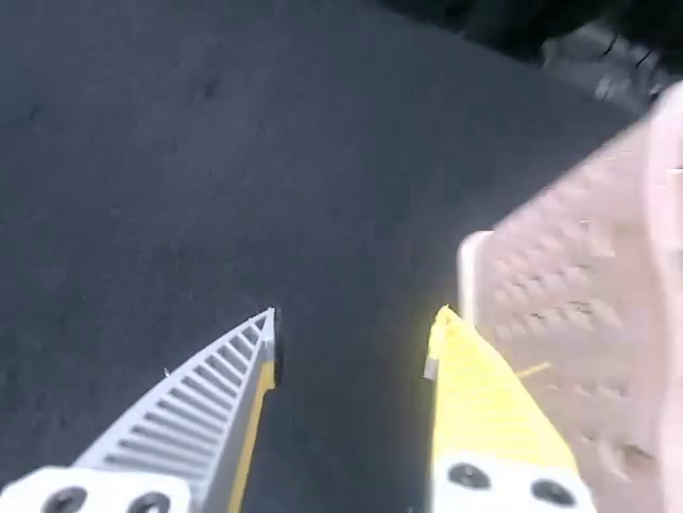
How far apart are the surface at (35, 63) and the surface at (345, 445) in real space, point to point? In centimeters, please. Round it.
Straight line: 27 centimeters.

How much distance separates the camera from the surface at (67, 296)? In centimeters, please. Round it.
The surface at (67, 296) sits about 25 centimeters away.

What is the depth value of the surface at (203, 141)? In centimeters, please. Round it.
It's about 27 centimeters away.

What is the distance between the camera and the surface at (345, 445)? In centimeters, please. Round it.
About 25 centimeters.

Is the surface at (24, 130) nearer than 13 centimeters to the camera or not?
no

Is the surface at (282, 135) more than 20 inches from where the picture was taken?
no

